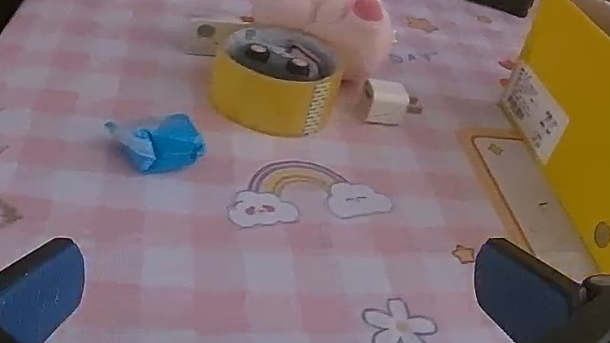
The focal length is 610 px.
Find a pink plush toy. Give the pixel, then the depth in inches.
<340, 23>, 17.4 inches
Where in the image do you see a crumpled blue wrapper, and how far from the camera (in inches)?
<159, 142>, 13.6 inches
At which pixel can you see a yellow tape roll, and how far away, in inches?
<277, 88>, 15.4 inches
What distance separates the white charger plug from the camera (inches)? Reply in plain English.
I'd say 17.1 inches.
